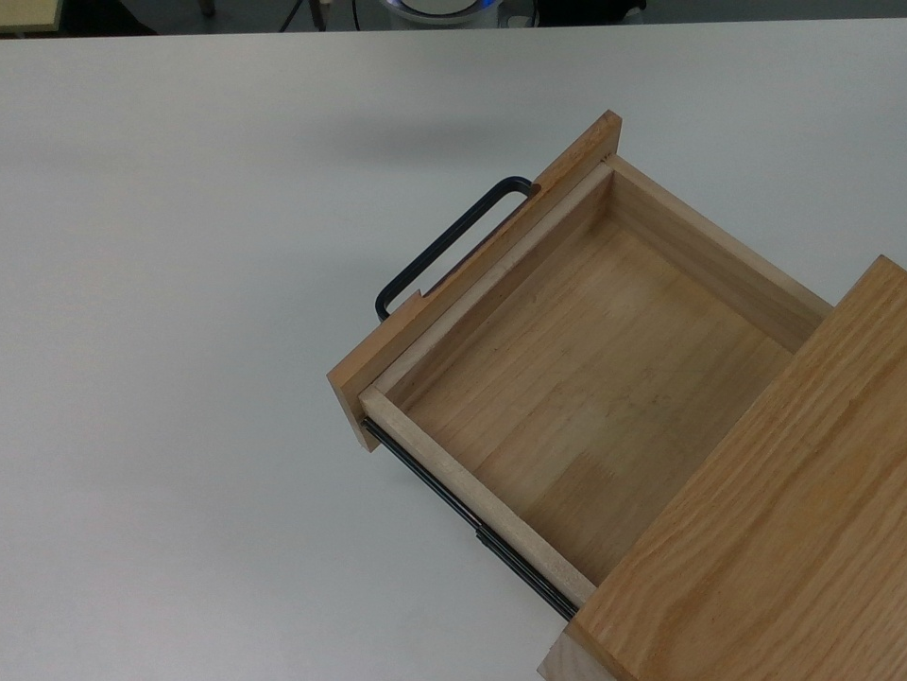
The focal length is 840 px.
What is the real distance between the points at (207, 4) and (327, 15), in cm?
9.7
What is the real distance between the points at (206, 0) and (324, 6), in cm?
9.8
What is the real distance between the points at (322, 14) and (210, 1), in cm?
9.4
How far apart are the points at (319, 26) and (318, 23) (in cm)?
0.5
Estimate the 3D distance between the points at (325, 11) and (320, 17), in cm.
0.7
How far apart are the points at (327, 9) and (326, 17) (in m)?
0.008
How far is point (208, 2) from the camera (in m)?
0.675
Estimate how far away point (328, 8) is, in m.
0.666
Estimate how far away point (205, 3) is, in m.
0.672
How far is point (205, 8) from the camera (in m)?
0.677
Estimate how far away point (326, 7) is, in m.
0.661
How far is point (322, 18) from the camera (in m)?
0.673
